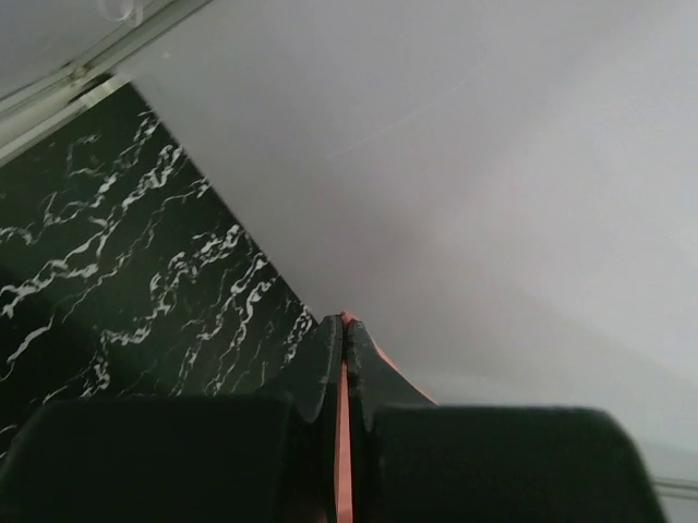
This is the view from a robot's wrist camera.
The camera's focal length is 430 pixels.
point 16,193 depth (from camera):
47 centimetres
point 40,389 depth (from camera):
46 centimetres
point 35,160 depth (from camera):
49 centimetres
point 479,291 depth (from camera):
68 centimetres
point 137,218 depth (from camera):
59 centimetres
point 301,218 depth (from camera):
69 centimetres
